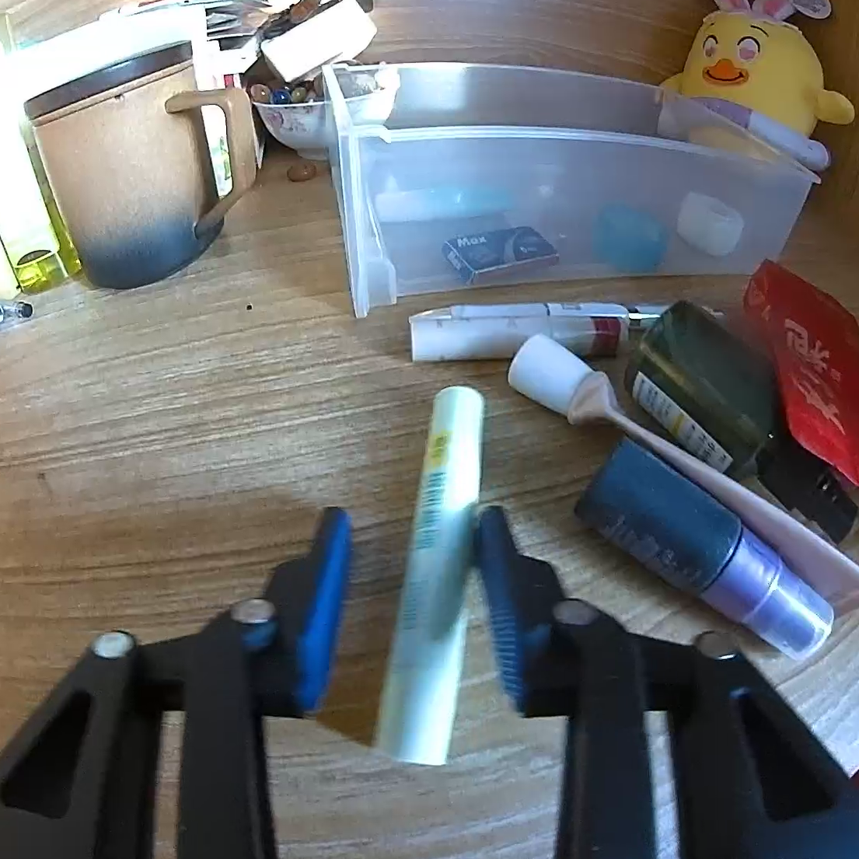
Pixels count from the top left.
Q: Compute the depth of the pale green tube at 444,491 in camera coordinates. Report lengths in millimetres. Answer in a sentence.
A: The pale green tube at 444,491 is at a depth of 123 mm.
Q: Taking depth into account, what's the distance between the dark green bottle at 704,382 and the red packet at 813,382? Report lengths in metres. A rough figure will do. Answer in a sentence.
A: The Euclidean distance from the dark green bottle at 704,382 to the red packet at 813,382 measures 0.04 m.
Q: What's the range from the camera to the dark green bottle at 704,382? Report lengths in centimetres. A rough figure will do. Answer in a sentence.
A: The depth of the dark green bottle at 704,382 is 13 cm.
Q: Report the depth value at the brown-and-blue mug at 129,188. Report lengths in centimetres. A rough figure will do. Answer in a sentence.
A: The brown-and-blue mug at 129,188 appears at a camera distance of 17 cm.
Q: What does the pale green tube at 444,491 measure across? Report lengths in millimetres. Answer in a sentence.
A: The pale green tube at 444,491 has a width of 15 mm.
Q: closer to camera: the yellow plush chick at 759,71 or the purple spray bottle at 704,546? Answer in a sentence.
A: In the depth comparison of the yellow plush chick at 759,71 and the purple spray bottle at 704,546, the closer one is the purple spray bottle.
